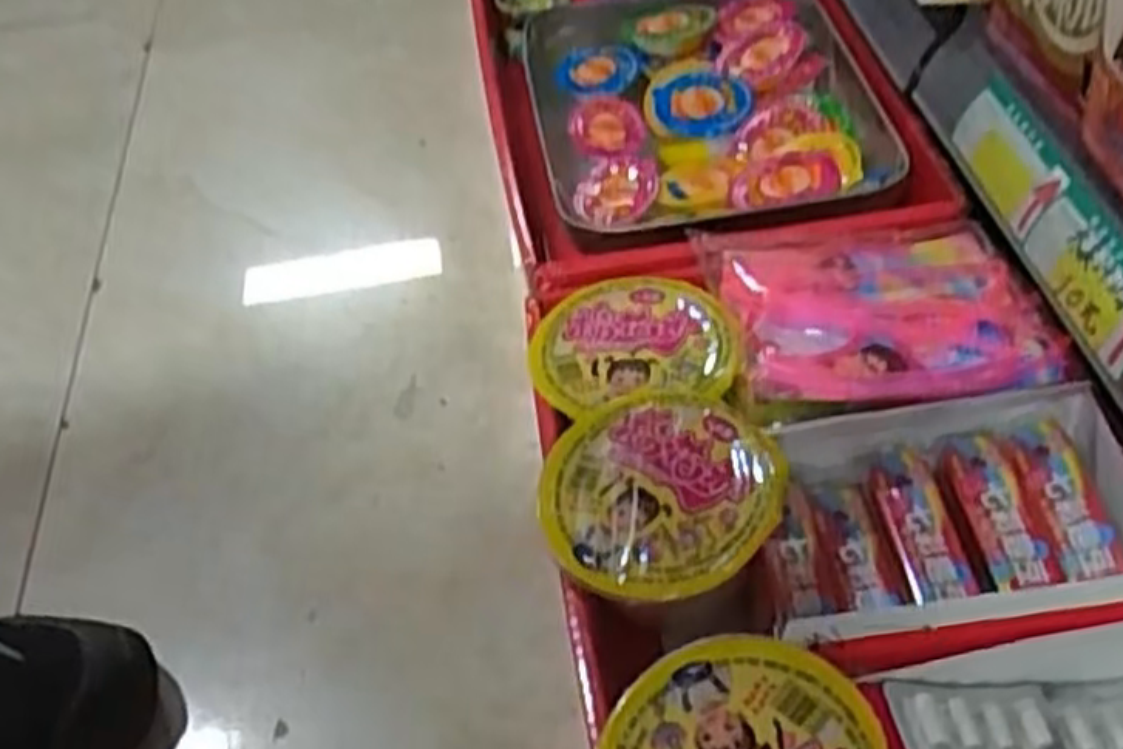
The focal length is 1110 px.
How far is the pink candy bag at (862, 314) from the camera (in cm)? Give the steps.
Opposite edges: (746, 363), (1062, 339)
Actual span: about 14.3 cm
Apparent span = sqrt((1062 - 746)^2 + (363 - 339)^2) = 317 px
Distance from the camera = focal length * actual span / apparent span = 1110 * 14.3 / 317 = 50.1 cm
